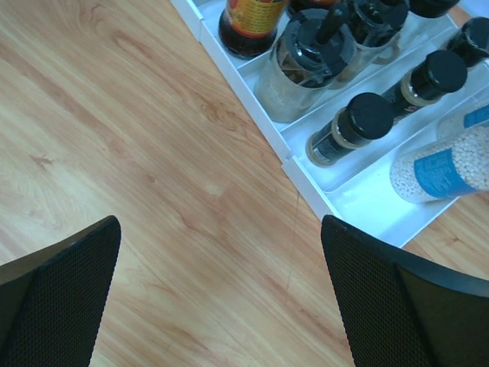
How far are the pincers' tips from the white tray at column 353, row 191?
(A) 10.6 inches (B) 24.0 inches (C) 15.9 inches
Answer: (A)
